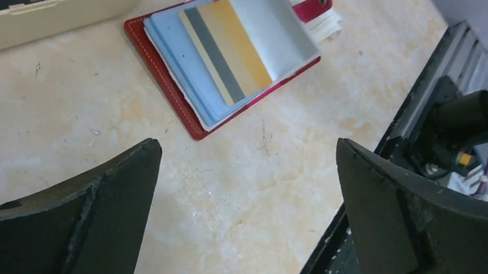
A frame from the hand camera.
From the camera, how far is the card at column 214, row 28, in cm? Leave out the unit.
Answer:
26.2
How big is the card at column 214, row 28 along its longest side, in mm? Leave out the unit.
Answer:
85
